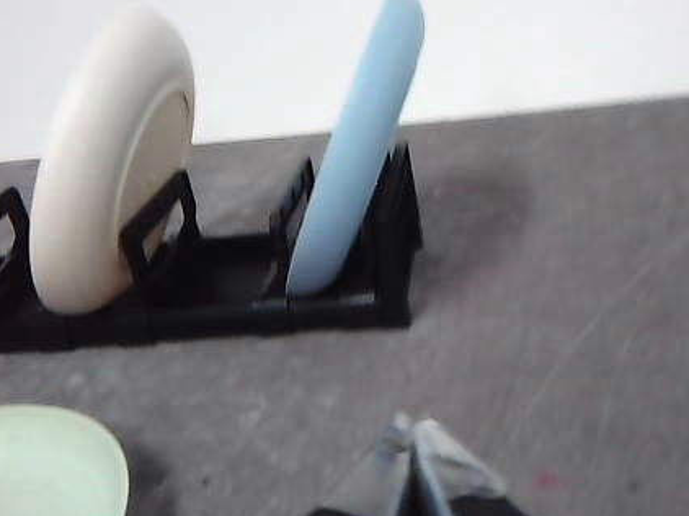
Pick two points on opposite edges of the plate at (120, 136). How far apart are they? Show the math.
True size ≈ 18.2 cm
Edge pixels: (62, 312), (161, 16)
Size in pixels = √((161 - 62)² + (312 - 16)²) = 312 px
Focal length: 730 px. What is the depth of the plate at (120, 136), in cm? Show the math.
Distance = focal length · true size / size in pixels = 730 · 18.2 / 312 = 42.6 cm
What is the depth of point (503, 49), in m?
0.725
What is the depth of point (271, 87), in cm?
77.2
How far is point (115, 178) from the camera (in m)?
0.407
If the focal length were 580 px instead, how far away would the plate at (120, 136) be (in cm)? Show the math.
Distance = focal length · true size / size in pixels = 580 · 18.2 / 312 = 33.8 cm
